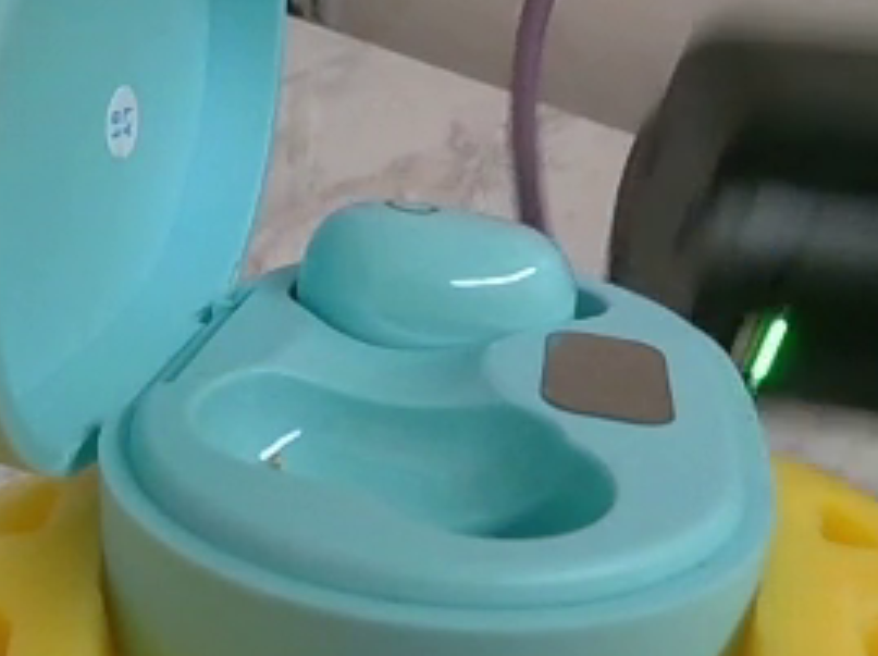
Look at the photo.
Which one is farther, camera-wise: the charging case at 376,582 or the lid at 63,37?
The lid
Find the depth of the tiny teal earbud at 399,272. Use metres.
0.092 m
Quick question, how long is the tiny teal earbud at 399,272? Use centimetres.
2.1 cm
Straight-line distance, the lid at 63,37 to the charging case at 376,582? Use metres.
0.044 m
